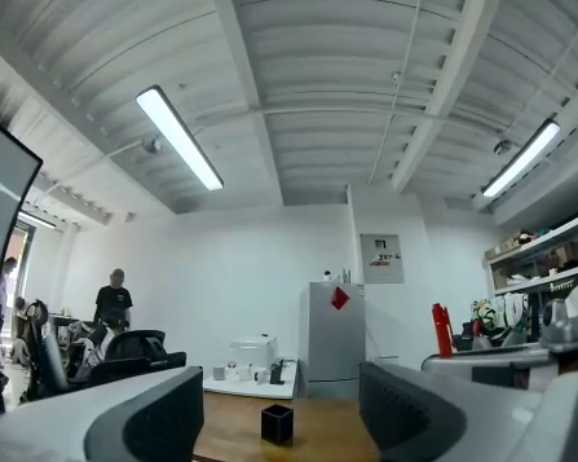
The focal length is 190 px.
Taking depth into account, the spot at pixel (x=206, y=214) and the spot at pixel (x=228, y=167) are 3 ft apart.
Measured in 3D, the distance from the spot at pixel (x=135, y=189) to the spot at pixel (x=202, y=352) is 8 ft.
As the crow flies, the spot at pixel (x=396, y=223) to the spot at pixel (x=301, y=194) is 4 ft.
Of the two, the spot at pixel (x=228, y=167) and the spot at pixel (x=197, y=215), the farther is the spot at pixel (x=197, y=215).
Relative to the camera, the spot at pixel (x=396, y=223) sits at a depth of 7 ft.
